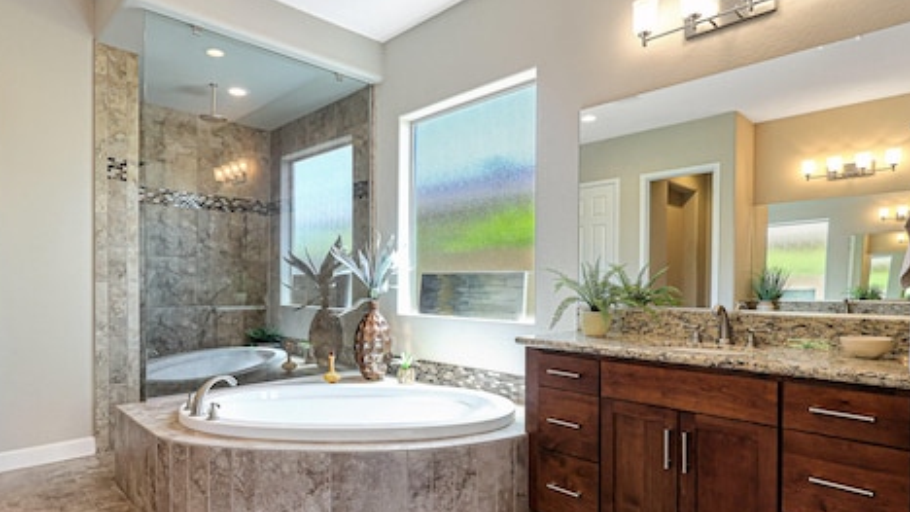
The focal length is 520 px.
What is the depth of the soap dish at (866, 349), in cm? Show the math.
Edges: (839, 346), (894, 346)
True size ≈ 19.0 cm
Size in pixels = 894 - 839 = 55 px
Depth = focal length × true size / size in pixels = 520 × 19.0 / 55 = 179.6 cm
